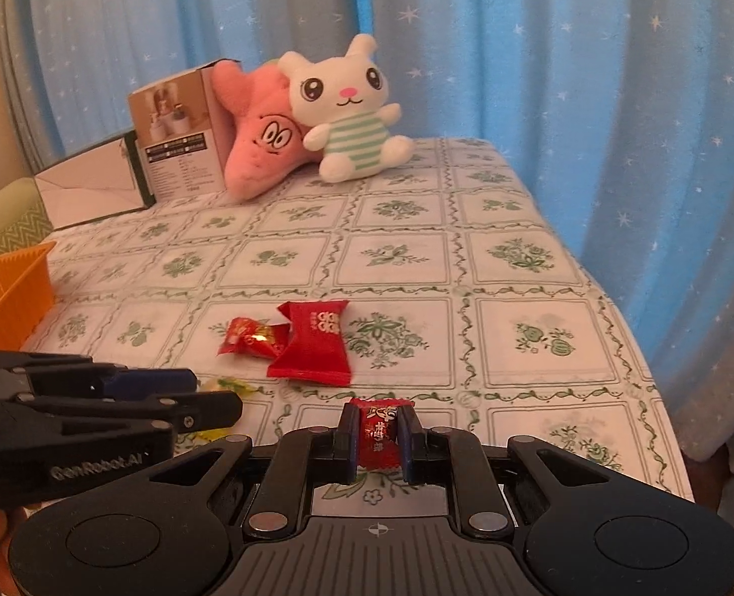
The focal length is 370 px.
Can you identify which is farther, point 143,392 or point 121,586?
point 143,392

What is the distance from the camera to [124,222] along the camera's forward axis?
468 millimetres

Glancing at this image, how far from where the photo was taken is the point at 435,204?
36.5 centimetres

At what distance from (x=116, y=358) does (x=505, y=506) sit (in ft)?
0.95

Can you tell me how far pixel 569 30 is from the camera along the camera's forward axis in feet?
1.40

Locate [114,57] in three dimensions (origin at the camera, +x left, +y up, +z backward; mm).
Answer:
(686, 670, -690)

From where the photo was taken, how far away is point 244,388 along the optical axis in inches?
8.33

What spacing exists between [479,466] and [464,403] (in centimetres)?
12.0

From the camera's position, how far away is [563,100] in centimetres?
50.9

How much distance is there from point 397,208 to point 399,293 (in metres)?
0.14

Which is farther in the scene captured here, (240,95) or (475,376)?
(240,95)

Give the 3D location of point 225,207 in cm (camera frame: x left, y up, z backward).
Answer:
(17.3, 11.2, -43.0)

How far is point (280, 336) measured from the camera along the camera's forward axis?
0.746 feet

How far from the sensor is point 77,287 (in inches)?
13.43

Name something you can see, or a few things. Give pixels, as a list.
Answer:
- orange basket [12, 292]

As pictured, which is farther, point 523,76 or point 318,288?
point 523,76

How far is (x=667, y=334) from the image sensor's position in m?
0.72

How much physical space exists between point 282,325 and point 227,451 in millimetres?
158
